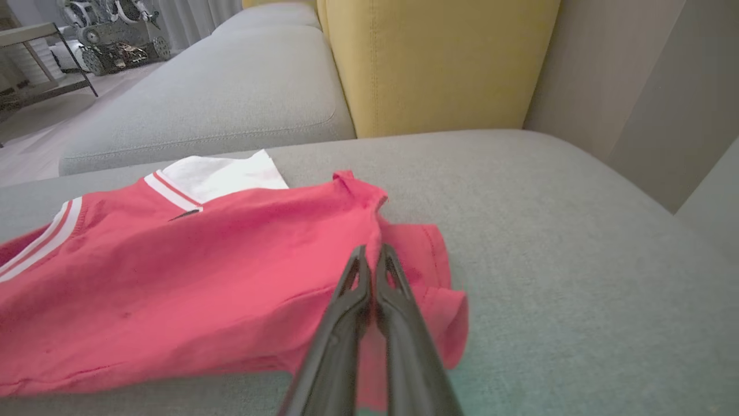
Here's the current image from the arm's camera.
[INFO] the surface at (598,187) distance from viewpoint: 28.6 cm
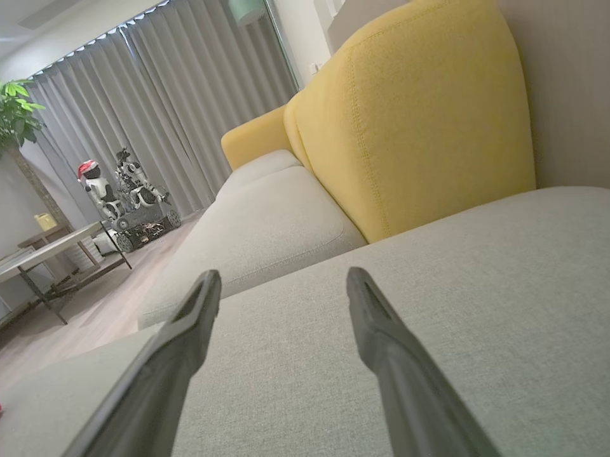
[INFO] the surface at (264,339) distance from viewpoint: 33.8 cm
